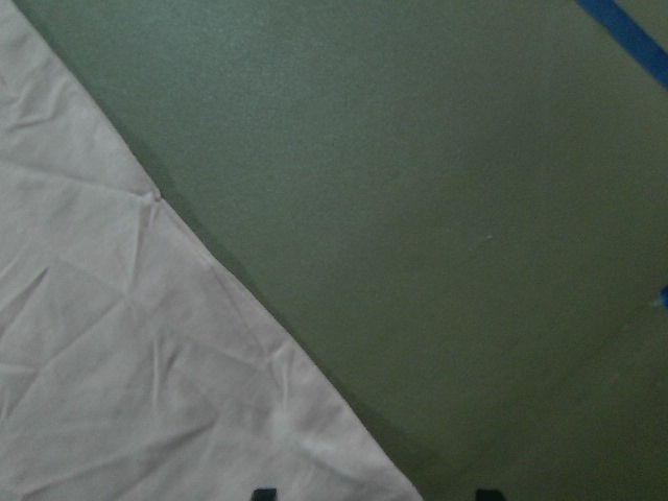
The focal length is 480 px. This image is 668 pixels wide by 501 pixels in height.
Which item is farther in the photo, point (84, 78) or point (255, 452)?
point (84, 78)

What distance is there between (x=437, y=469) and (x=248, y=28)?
172mm

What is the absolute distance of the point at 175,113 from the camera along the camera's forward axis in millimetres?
180

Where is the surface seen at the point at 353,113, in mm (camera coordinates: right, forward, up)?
(7, 177, 50)

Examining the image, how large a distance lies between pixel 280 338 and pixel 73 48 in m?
0.137

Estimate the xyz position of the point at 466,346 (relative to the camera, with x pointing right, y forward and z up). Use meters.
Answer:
(0.044, 0.164, -0.033)

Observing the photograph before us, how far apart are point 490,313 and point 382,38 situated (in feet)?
0.354

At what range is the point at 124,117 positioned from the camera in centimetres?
18.1

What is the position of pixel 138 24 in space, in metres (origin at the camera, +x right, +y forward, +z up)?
(-0.076, 0.186, 0.087)

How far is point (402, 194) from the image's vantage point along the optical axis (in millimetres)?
172

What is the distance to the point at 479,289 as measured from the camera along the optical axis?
0.167 metres

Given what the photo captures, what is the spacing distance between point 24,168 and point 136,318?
72 mm

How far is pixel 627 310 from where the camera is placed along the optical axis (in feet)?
0.536

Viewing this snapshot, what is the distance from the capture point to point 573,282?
16.5 cm

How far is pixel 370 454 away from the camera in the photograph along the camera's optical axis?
0.160m

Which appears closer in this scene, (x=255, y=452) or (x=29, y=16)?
(x=255, y=452)

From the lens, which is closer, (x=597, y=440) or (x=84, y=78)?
(x=597, y=440)

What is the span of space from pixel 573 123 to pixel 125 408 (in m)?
0.187

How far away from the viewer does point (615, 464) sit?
15.7 cm

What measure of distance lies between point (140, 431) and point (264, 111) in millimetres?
121

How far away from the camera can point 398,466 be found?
16.0 cm
